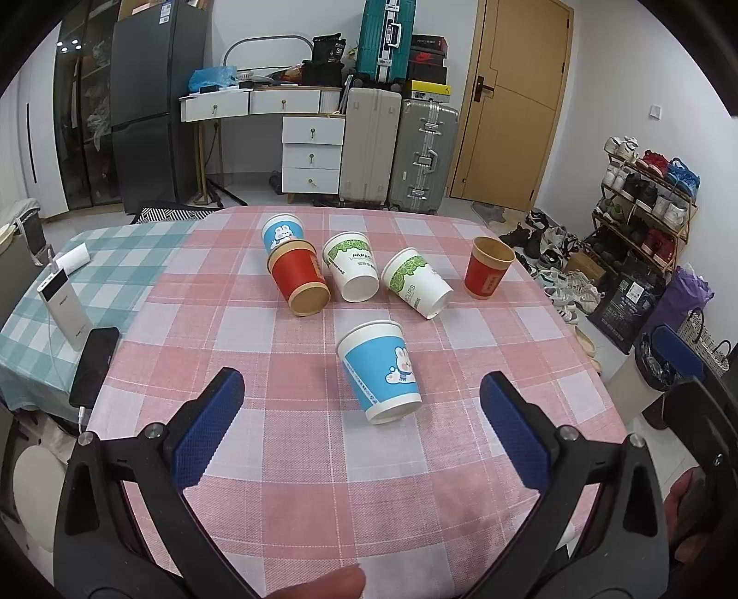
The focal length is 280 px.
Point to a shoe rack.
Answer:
(646,203)

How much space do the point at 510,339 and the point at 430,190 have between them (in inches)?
58.52

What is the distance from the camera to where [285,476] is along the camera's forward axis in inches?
8.20

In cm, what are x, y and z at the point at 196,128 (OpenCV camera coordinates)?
(-113.3, -110.6, 146.8)

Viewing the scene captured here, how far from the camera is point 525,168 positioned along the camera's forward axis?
6.999 ft

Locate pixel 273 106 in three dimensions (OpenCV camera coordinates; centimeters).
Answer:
(-49.7, -102.8, 129.2)

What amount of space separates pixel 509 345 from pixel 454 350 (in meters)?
0.095

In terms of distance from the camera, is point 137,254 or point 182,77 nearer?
point 137,254

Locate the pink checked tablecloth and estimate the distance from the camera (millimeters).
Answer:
(323,461), 226 millimeters

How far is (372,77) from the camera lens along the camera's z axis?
1284 millimetres

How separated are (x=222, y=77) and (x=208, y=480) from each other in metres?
2.042

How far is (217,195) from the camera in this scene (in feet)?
5.804

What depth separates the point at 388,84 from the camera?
1330mm

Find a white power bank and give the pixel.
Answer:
[65,304]

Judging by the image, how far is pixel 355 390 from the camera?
0.853 feet

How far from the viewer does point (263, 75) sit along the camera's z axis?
1427 mm

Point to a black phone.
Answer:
(95, 364)

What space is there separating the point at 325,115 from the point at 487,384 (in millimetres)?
1653

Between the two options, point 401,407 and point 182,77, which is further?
point 182,77

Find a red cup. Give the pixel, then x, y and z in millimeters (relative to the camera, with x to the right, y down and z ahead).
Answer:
(489,267), at (194, -33, 400)

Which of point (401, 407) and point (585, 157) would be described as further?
point (585, 157)

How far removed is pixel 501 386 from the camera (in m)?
0.095
